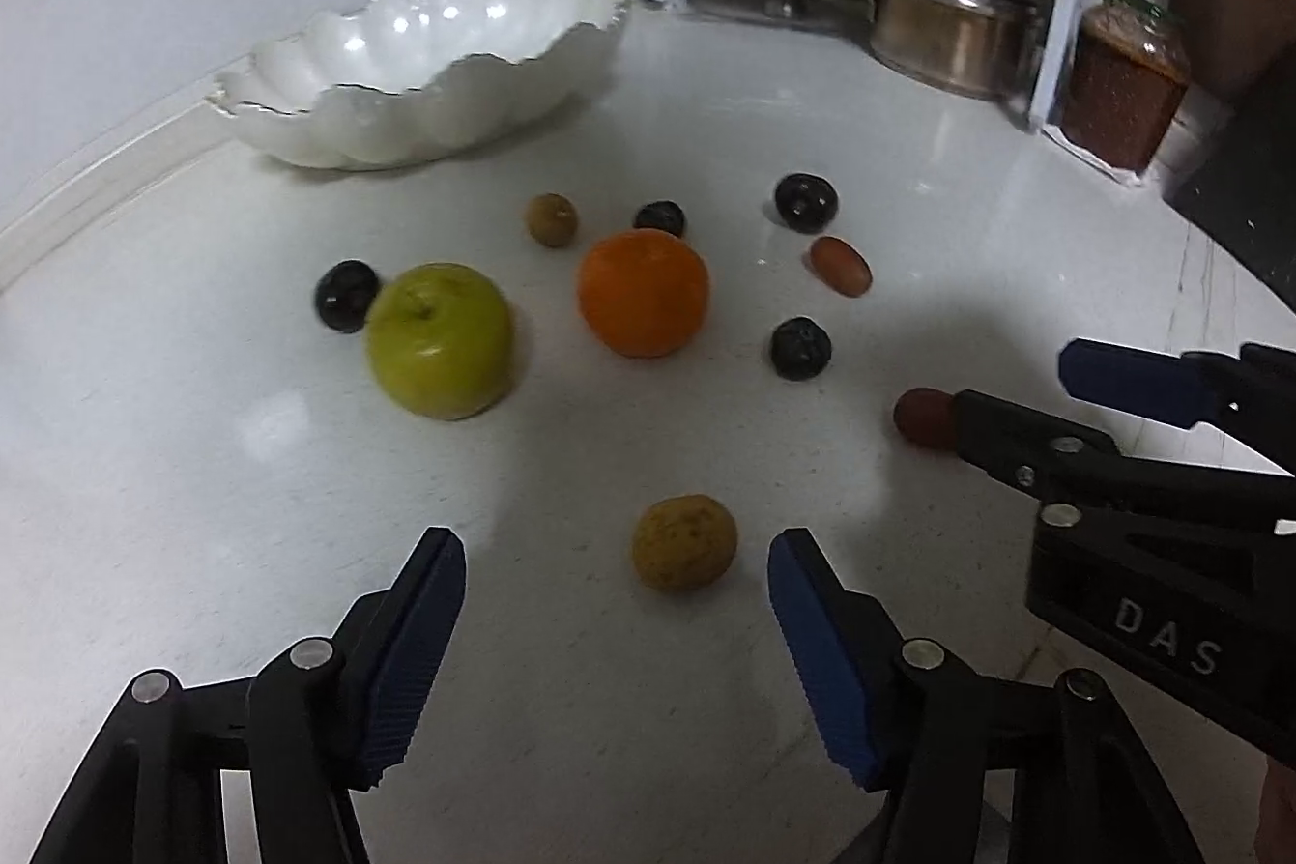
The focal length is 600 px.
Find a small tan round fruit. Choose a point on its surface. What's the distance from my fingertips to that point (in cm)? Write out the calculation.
Where the fingertips would meet: pixel (615, 538), depth ≈ 13.1 cm
Small tan round fruit: pixel (682, 541), depth ≈ 13.8 cm
Ahead = object depth - fingertip depth = 13.8 - 13.1 = 0.7 cm
Right of the fingertips ≈ 1.6 cm
Down from the fingertips ≈ 0.3 cm
Straight-line distance = √(ahead² + right² + down²) = √(0.7² + 1.6² + 0.3²) = 1.8 cm
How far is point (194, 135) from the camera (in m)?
0.373
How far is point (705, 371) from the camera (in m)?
0.204
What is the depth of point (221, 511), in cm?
16.9
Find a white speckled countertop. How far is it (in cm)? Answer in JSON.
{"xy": [139, 551], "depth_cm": 15.7}
